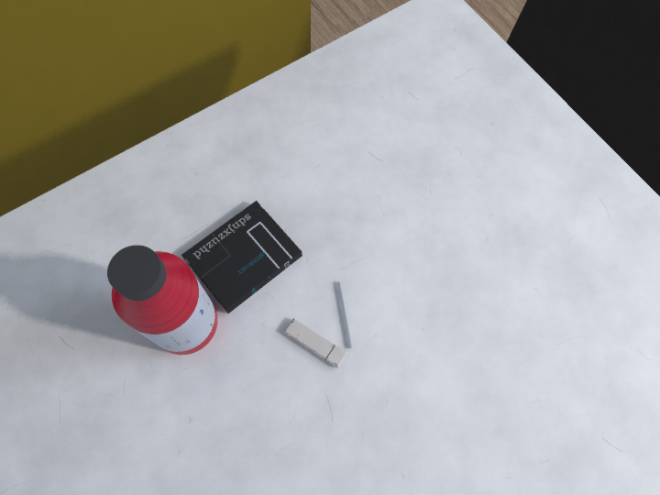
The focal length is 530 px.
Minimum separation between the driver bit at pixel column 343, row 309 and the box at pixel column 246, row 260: 3.7 cm
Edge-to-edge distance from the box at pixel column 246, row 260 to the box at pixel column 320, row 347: 3.8 cm
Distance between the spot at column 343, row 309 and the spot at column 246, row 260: 8.9 cm
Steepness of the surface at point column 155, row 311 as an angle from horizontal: 63 deg
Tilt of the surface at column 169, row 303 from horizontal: 63 deg
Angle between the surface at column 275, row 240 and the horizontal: 0 deg
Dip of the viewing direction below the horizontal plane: 69 deg
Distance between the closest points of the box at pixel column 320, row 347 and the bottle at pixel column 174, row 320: 5.5 cm
